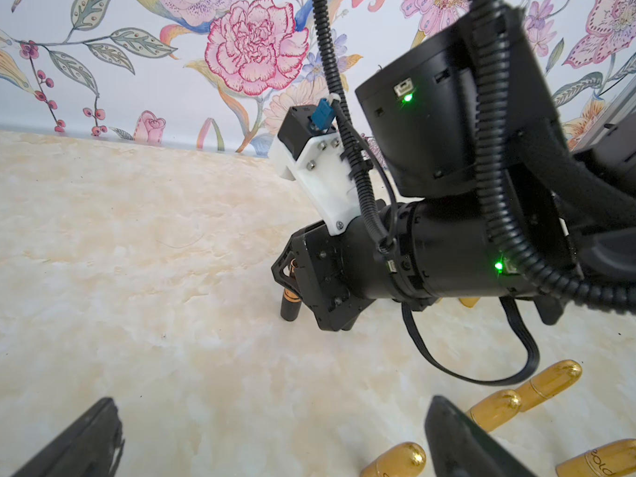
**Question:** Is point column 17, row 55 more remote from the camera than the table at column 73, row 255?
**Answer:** yes

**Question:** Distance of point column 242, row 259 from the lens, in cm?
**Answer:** Roughly 36.9 cm.

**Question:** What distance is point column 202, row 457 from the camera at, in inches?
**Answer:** About 8.7 in.

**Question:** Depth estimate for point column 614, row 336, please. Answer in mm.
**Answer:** I'd say 478 mm.

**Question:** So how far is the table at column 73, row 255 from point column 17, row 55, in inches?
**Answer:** It's about 13.0 in.

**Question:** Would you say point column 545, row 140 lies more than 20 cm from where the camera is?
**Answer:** no

